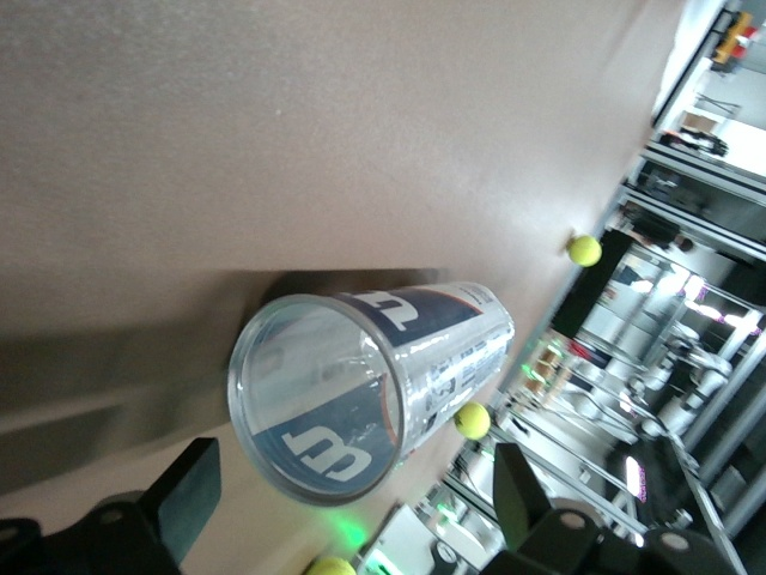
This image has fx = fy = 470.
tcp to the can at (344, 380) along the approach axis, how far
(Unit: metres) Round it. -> around 0.05 m
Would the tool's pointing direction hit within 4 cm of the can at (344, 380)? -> yes
